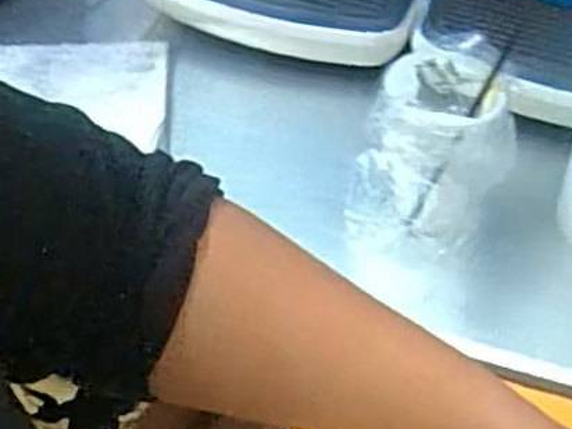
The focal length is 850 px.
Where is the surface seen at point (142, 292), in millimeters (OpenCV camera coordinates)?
(-64, 35, 411)

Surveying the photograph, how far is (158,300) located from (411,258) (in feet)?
0.99

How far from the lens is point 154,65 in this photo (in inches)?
31.47

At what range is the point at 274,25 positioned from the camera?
0.76 m

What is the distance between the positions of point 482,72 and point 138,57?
339 millimetres

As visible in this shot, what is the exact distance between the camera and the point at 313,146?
0.78 meters

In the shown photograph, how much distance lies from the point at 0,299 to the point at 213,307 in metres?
0.09

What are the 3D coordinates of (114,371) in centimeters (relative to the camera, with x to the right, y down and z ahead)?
(-7.8, 7.3, 42.7)

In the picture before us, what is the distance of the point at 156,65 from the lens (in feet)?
2.62

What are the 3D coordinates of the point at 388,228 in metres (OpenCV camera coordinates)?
(0.081, 0.011, 0.670)

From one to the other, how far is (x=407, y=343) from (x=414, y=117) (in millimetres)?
218

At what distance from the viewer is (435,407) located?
40.4 cm

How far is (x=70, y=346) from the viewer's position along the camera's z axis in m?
0.42

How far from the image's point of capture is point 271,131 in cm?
80.0

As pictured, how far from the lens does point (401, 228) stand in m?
0.67

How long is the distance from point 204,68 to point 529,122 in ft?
1.02

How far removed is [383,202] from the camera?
67.7 cm
